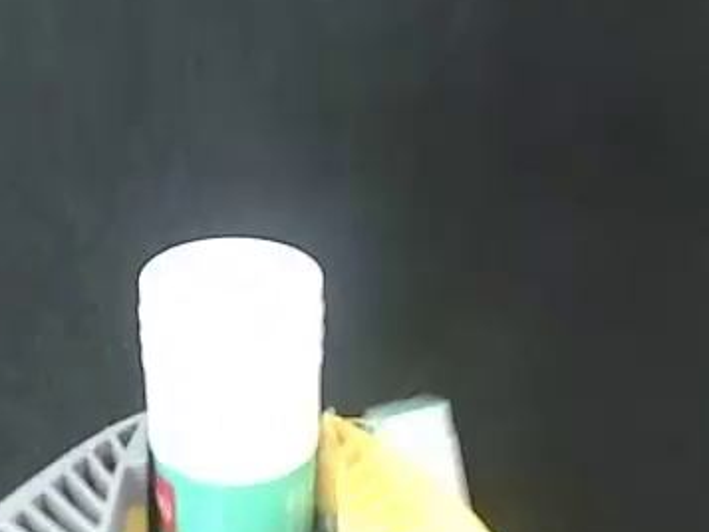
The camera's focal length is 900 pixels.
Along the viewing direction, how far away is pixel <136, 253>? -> Estimated at 22.2 cm.
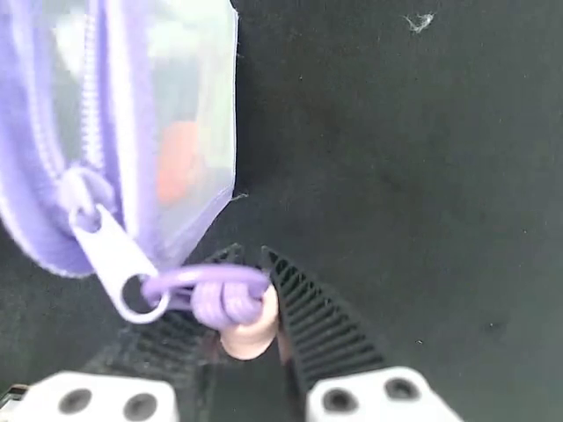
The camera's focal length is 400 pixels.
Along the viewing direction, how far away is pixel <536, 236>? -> Estimated at 33.6 cm.
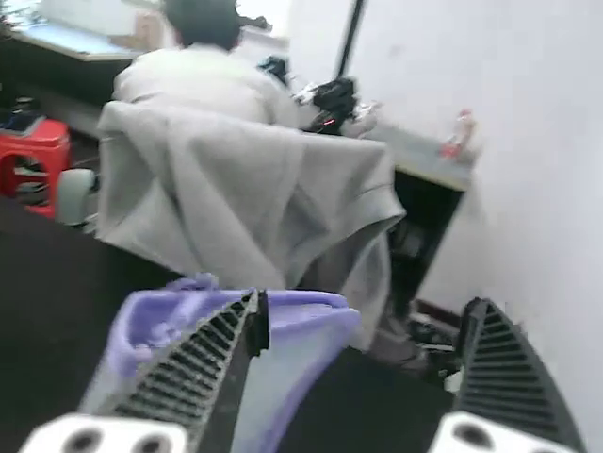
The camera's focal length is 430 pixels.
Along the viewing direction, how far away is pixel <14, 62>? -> Estimated at 215.4 cm.
